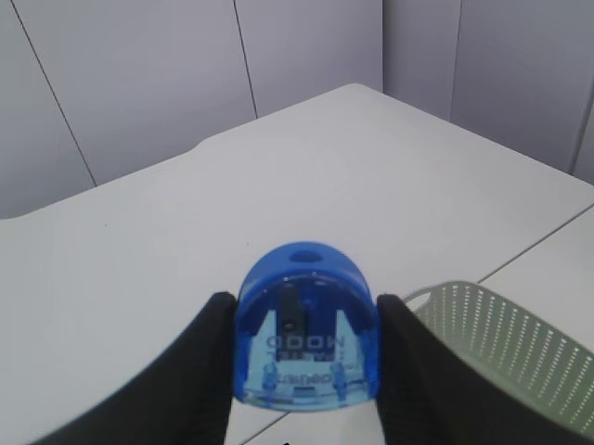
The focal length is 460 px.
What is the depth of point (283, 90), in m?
0.961
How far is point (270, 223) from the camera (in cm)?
70.3
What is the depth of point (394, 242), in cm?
63.7
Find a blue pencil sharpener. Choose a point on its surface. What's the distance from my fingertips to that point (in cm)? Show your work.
Where the fingertips would meet: pixel (306, 327), depth: about 12.0 cm
Blue pencil sharpener: pixel (308, 322), depth: about 10.6 cm
Ahead = object depth - fingertip depth = 10.6 - 12.0 = -1.4 cm
Right of the fingertips: about 0.0 cm
Down from the fingertips: about -0.5 cm
Straight-line distance = sqrt(ahead^2 + right^2 + down^2) = sqrt((-1.4)^2 + 0.0^2 + (-0.5)^2) = 1.5 cm
